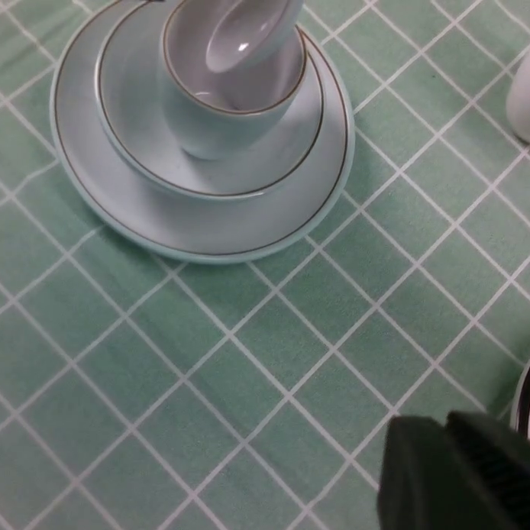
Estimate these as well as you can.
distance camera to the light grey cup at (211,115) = 34 centimetres
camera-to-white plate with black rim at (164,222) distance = 40 centimetres
